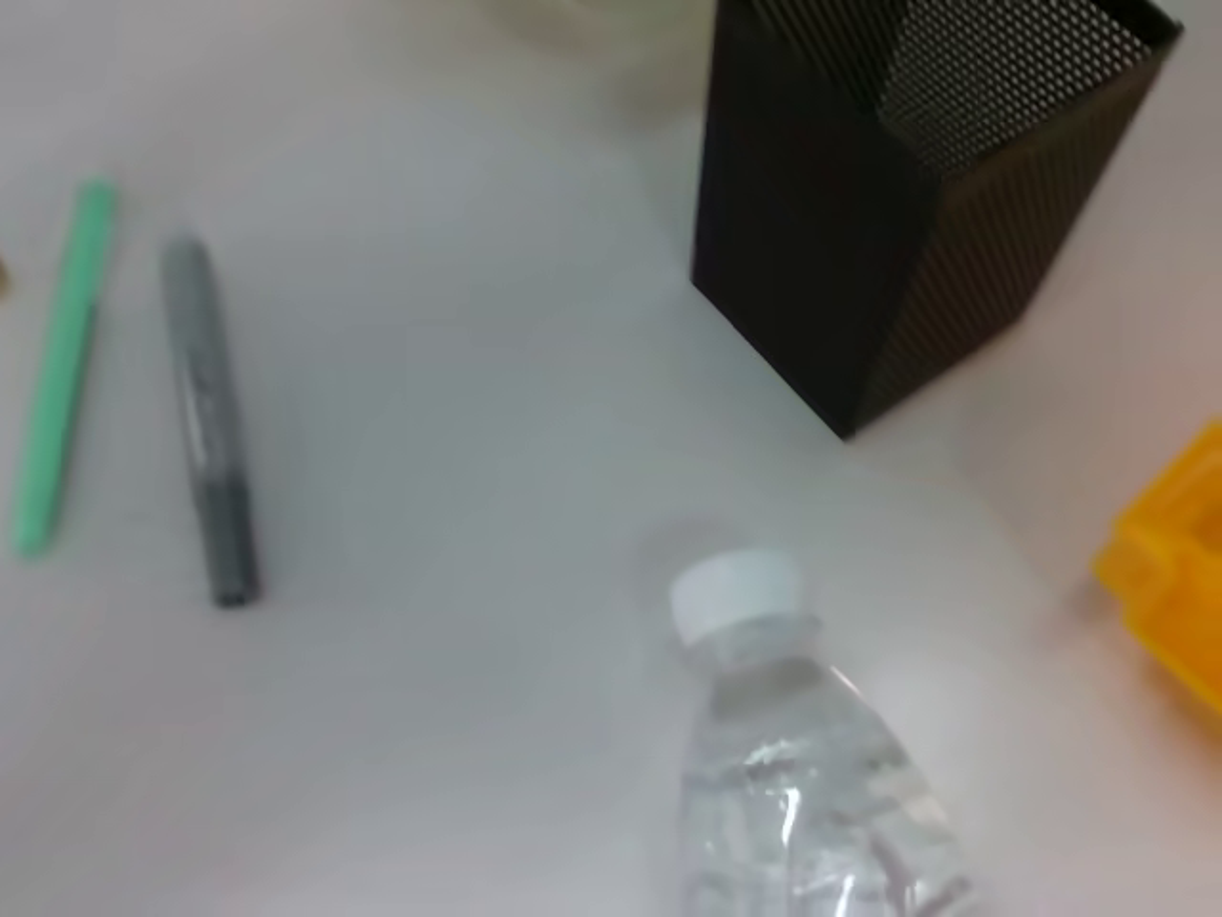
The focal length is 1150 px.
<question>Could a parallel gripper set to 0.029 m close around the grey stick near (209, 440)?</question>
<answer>yes</answer>
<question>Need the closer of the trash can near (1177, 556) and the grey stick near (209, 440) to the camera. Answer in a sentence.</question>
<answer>Checking the trash can near (1177, 556) against the grey stick near (209, 440), the one with less depth is the trash can.</answer>
